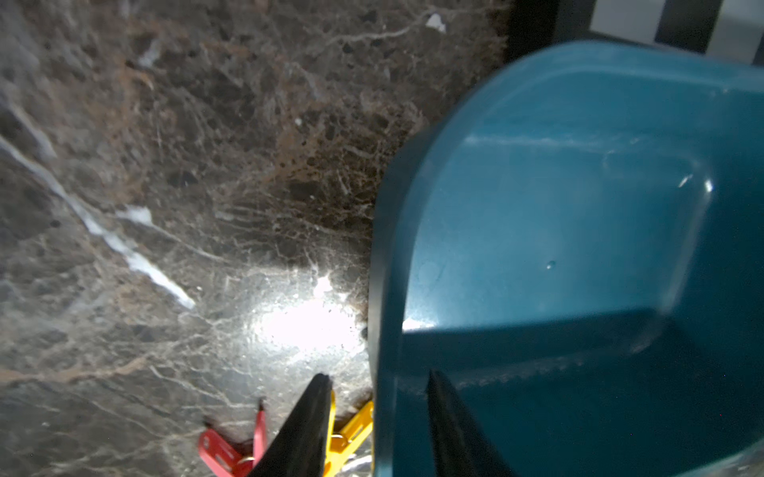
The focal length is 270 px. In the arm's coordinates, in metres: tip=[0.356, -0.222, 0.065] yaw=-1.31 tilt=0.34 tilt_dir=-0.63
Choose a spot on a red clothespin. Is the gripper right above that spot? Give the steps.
Red clothespin: at (227, 462)
Where the gripper would land: (375, 383)
Offset right in the picture ≈ -0.067 m
Offset up in the picture ≈ -0.069 m
Picture right, in the arm's axes = (cos(yaw), sin(yaw)) = (cos(-1.31), sin(-1.31)) = (0.258, -0.966)
Picture up, in the arm's axes = (-sin(yaw), cos(yaw)) = (0.966, 0.258)
Move = offset right · picture right + offset up · picture up = -0.067 · (0.258, -0.966) + (-0.069) · (0.966, 0.258) = (-0.084, 0.047) m
Goal = tip + move = (0.356, -0.222) + (-0.084, 0.047) = (0.272, -0.175) m
Length of the move = √((-0.084)² + 0.047²) = 0.096 m
Lined up (within 0.02 m)? 0.096 ≥ 0.02, so no
